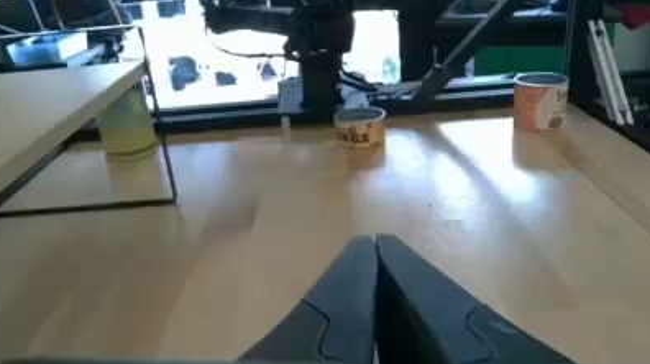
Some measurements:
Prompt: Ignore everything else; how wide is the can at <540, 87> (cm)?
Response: 6.1

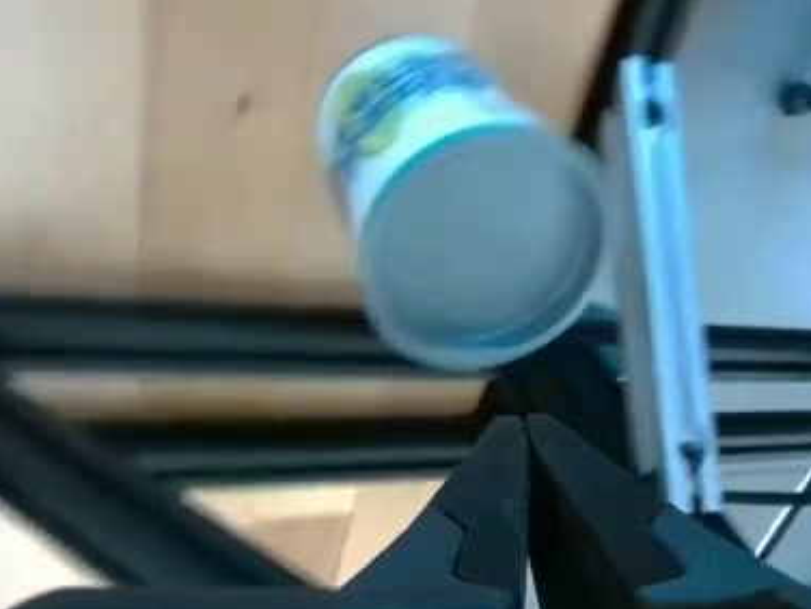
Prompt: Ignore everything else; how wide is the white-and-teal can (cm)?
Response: 6.1

